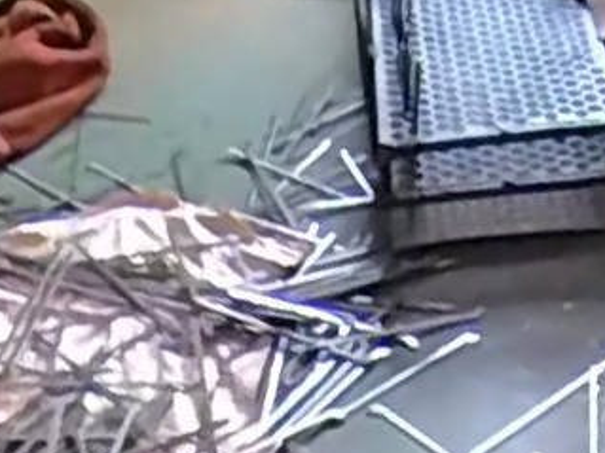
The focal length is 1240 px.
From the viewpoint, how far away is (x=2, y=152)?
2.913ft

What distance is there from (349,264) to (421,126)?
0.093 meters

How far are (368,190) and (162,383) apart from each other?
0.203 meters

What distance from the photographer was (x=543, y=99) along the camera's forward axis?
2.380 ft

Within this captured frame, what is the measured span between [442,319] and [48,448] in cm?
22.1

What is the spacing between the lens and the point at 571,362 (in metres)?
0.669

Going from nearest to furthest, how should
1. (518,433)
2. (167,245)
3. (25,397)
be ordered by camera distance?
1. (518,433)
2. (25,397)
3. (167,245)

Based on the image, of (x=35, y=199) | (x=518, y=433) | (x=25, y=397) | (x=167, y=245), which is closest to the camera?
(x=518, y=433)

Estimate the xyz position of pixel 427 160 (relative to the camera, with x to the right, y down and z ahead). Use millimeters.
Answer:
(74, -39, 730)

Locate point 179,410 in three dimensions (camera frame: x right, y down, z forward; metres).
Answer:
(-0.064, 0.096, 0.660)

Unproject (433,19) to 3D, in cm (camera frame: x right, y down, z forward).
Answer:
(8.7, -13.8, 81.7)

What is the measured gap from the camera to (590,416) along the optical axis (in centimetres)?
63.2

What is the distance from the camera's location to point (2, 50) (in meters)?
0.926

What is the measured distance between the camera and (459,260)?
73.3 cm

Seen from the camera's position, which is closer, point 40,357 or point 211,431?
point 211,431

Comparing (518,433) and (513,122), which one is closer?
(518,433)

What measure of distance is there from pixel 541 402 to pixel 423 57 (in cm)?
24.8

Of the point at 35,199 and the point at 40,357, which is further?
the point at 35,199

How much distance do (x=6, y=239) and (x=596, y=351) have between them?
1.211 ft

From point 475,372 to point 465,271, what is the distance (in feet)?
0.256

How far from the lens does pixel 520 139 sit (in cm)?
71.8

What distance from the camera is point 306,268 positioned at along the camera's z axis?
74.3 cm

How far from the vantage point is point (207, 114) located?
4.101 ft
